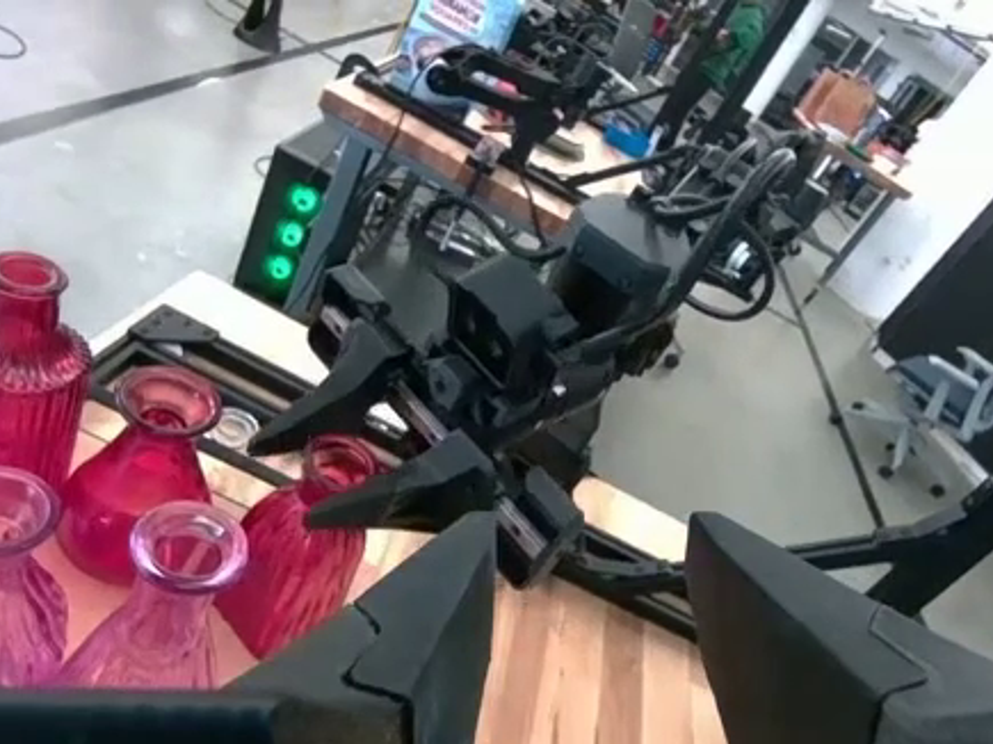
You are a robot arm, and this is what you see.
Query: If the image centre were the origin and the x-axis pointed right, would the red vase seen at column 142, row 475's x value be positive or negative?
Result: Negative.
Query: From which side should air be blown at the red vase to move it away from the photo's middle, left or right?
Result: Right.
